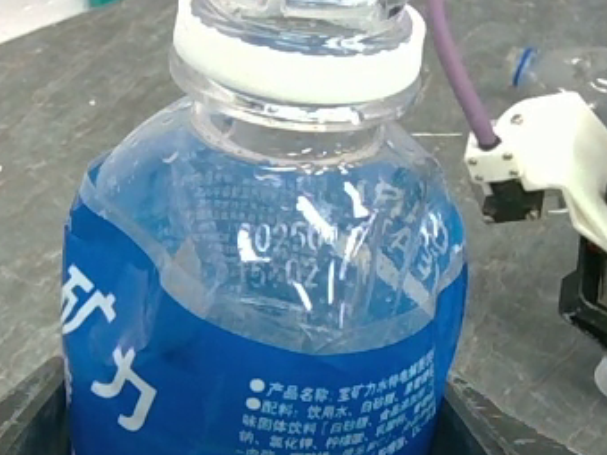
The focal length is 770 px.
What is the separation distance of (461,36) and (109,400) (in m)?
0.638

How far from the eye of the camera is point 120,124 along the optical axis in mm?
582

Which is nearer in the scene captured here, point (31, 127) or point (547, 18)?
point (31, 127)

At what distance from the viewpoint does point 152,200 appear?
0.102 meters

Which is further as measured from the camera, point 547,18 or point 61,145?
point 547,18

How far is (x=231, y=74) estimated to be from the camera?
3.63 inches

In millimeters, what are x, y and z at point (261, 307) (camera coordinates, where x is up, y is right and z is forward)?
(-10, -5, 95)

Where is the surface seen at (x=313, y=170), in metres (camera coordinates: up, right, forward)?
(0.007, 0.001, 0.100)

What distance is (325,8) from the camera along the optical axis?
8.9cm

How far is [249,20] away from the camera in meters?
0.090

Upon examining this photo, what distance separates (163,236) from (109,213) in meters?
0.012

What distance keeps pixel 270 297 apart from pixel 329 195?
15 millimetres

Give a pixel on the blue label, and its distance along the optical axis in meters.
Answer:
(266, 368), 0.095 meters

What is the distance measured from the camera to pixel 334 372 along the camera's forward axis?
0.096 meters

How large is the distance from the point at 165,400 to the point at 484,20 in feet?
2.210

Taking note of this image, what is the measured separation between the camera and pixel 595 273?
338 millimetres

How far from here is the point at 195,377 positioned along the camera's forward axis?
0.097m
